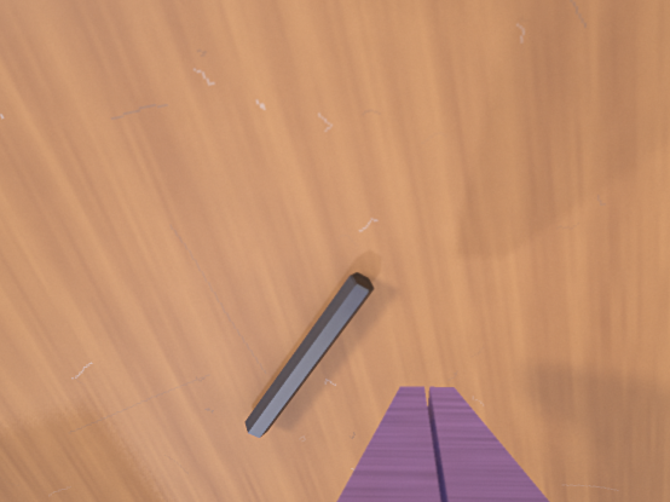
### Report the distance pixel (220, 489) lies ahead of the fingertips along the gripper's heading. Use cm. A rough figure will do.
2 centimeters.

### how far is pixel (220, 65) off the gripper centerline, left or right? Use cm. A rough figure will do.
4 centimeters left.

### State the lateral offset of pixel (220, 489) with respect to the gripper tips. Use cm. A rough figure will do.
5 centimeters left.

